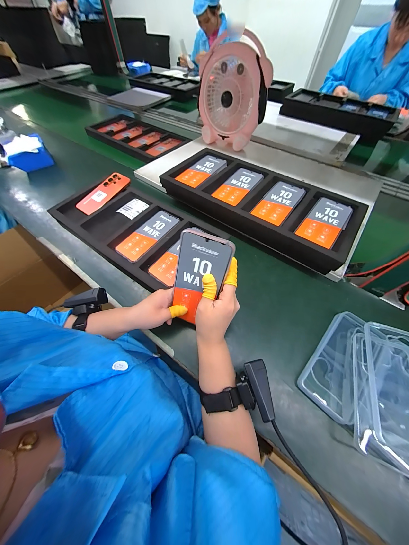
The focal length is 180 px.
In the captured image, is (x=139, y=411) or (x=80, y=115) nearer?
(x=139, y=411)

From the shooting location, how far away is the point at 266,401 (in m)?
0.23

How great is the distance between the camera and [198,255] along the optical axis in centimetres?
25.9

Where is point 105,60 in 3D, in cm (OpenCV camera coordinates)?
(-84.7, -181.7, 150.9)

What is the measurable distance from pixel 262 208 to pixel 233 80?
50.7cm

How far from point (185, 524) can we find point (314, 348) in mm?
308

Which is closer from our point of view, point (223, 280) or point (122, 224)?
point (223, 280)

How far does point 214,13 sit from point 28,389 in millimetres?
2154

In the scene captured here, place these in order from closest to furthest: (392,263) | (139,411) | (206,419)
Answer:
1. (139,411)
2. (206,419)
3. (392,263)

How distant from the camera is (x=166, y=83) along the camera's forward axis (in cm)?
114.8

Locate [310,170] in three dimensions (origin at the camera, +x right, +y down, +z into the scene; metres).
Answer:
(0.398, -0.382, 0.660)

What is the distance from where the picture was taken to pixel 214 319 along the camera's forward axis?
0.25 meters

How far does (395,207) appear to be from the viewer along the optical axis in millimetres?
593

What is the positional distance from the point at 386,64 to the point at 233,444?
5.927 feet

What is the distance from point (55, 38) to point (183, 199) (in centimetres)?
232.3

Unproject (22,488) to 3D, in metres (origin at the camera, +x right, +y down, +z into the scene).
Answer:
(-0.140, 0.166, 0.135)

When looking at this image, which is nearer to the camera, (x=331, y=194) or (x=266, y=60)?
(x=331, y=194)

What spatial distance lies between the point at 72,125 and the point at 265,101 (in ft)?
3.72

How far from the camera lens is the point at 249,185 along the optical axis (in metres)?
0.48

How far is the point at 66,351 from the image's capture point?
0.22 metres

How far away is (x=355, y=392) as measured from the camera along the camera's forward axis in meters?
0.28

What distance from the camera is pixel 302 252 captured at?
37.3cm

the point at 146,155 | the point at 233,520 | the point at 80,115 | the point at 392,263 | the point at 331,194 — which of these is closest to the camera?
the point at 233,520
